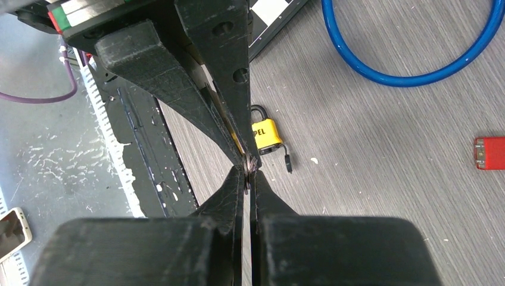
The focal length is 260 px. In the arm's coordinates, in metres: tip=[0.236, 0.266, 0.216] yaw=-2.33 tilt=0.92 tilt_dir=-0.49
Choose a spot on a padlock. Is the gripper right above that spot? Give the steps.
Padlock: pixel (268, 143)
Going straight down, the gripper lands at: (302, 155)
Error right in the image: about -0.038 m
Error up in the image: about 0.017 m
Image right, in the arm's axes = (cos(yaw), sin(yaw)) = (cos(-2.33), sin(-2.33)) = (-0.688, -0.725)
Image up, in the arm's axes = (-sin(yaw), cos(yaw)) = (0.725, -0.688)
Move = error right * image right + error up * image up = -0.038 * (-0.688, -0.725) + 0.017 * (0.725, -0.688) = (0.038, 0.016) m
Target = tip + move = (0.236, 0.266) + (0.038, 0.016) = (0.274, 0.282) m
Distance to move = sqrt(0.038^2 + 0.016^2) = 0.041 m
Lined up (within 0.02 m)? 0.041 >= 0.02, so no
